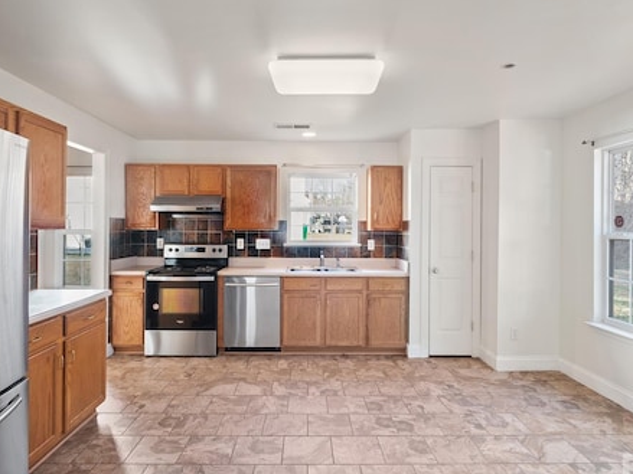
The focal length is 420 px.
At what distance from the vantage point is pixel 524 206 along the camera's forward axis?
13.2 ft

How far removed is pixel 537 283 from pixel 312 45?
10.3 feet

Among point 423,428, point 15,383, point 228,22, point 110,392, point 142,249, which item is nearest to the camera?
point 15,383

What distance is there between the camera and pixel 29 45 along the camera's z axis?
7.69 ft

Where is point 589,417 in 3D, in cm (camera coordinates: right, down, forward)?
(196, 130, 308)

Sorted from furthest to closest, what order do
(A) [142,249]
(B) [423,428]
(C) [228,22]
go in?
(A) [142,249] > (B) [423,428] > (C) [228,22]

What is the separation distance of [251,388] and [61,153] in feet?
7.64

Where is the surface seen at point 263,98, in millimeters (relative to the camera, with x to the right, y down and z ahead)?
(-427, -1103, 3320)

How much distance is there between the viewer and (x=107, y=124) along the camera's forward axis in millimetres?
4250

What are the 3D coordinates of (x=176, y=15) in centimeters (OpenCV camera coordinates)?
(-69, -109, 203)

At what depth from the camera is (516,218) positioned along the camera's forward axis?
13.2 feet

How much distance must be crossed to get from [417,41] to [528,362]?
3.23 meters

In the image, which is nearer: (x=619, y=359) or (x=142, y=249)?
(x=619, y=359)

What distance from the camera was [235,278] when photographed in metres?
4.54

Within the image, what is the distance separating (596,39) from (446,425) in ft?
8.31

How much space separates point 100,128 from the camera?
13.5 ft

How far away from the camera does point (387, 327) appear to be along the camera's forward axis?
4567 millimetres

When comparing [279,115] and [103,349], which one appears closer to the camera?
[103,349]

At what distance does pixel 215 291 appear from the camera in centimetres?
449

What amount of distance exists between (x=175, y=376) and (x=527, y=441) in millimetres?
2869

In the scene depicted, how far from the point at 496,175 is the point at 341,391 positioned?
2503mm

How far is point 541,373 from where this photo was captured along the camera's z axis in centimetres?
399
